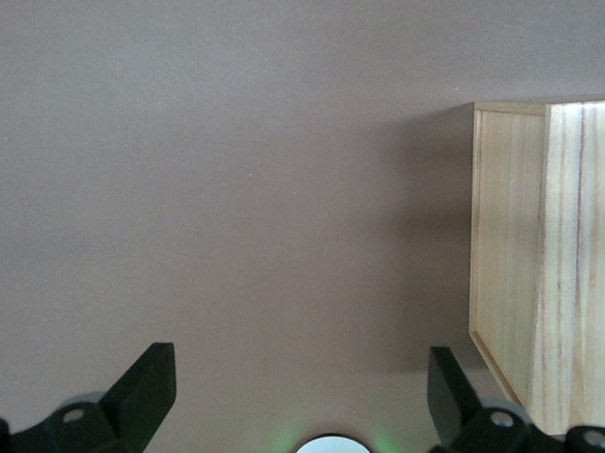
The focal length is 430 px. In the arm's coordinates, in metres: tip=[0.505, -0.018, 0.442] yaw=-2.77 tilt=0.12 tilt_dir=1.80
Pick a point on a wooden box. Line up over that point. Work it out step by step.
Wooden box: at (576, 292)
Spot straight below the gripper: (327, 186)
Gap right in the picture ≈ 0.243 m
Gap up in the picture ≈ -0.073 m
Picture right, in the arm's axes = (cos(yaw), sin(yaw)) = (cos(-2.77), sin(-2.77)) = (-0.932, -0.363)
Picture up, in the arm's axes = (-sin(yaw), cos(yaw)) = (0.363, -0.932)
Move = gap right * picture right + gap up * picture up = 0.243 * (-0.932, -0.363) + (-0.073) * (0.363, -0.932) = (-0.253, -0.020) m
Goal = tip + move = (0.505, -0.018) + (-0.253, -0.020) = (0.252, -0.038) m
Distance to move = sqrt((-0.253)^2 + (-0.020)^2) = 0.254 m
Lined up to begin with (within 0.02 m)? 0.254 >= 0.02, so no
